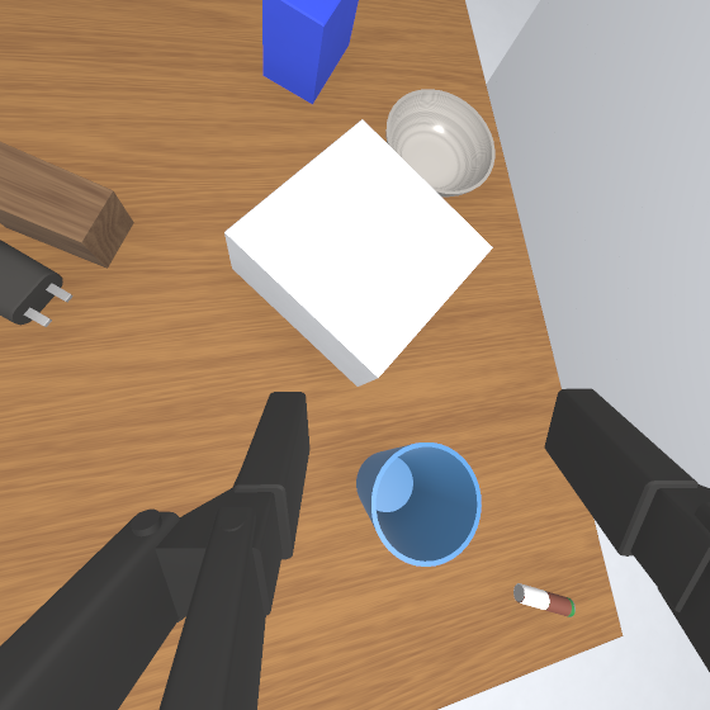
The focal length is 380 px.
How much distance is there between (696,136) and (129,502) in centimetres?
77.1

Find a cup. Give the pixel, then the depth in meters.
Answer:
(421,501), 0.297 meters

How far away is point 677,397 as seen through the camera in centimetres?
57.4

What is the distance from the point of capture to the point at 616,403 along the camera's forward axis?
674 mm

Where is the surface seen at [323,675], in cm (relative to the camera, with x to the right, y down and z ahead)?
(-2.3, 23.6, 28.0)

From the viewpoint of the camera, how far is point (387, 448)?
1.055 ft

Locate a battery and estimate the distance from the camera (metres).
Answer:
[544, 600], 0.314 metres

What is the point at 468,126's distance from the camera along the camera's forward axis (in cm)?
37.6

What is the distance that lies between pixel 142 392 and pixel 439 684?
0.322 meters

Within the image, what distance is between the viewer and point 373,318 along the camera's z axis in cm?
27.1

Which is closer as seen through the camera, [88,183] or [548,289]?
[88,183]

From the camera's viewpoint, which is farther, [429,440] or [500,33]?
[500,33]

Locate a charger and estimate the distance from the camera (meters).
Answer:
(27, 287), 0.261 meters

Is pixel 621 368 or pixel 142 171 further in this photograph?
pixel 621 368

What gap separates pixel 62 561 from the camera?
25.8cm

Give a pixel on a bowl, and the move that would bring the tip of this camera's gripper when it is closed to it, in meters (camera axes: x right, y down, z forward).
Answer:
(441, 141), offset (0.066, -0.237, 0.274)

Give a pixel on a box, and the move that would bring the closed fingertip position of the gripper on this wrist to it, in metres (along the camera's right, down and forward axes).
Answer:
(355, 252), offset (-0.022, -0.094, 0.164)

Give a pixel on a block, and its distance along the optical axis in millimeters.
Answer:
[60,207], 256 millimeters

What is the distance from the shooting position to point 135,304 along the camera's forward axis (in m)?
0.297

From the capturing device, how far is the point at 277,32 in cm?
31.3

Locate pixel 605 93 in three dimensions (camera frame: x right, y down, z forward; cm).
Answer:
(40.9, -42.7, 62.1)

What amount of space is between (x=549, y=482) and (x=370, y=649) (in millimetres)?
207
